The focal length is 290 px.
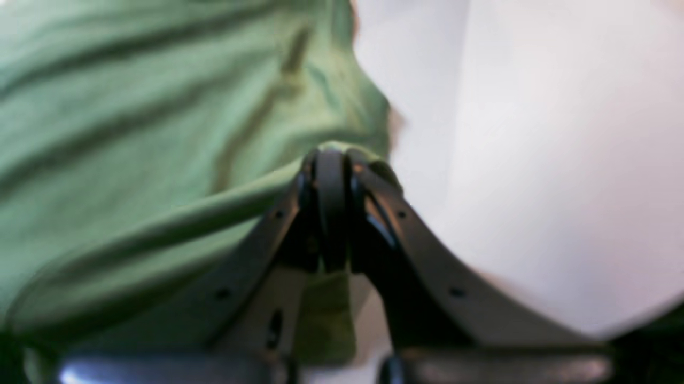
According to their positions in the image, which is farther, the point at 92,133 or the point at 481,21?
the point at 481,21

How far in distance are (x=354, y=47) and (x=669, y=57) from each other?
13.57 inches

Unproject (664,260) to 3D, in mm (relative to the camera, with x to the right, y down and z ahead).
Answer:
(247, 52, 221)

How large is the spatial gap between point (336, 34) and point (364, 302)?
247 millimetres

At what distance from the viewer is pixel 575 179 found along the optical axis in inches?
9.58

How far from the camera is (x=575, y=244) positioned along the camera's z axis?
0.728 ft

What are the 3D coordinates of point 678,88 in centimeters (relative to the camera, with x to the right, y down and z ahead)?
(34.4, -10.6, 29.2)

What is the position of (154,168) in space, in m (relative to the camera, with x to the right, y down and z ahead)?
(-0.136, -0.017, 0.210)

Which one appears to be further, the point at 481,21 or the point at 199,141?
the point at 481,21

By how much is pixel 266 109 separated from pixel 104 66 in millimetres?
139

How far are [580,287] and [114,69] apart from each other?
1.300 feet

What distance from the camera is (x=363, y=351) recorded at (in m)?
0.172

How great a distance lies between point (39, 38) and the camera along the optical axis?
25.3 cm

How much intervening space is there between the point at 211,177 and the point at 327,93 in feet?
0.361

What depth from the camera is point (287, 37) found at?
0.851 ft

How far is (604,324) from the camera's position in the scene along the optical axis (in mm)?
201

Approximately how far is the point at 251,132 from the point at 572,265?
0.259 metres

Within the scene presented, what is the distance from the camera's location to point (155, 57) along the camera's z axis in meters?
0.243

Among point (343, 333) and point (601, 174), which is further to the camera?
point (601, 174)

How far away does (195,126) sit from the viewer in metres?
0.223

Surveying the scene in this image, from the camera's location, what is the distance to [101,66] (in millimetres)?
235
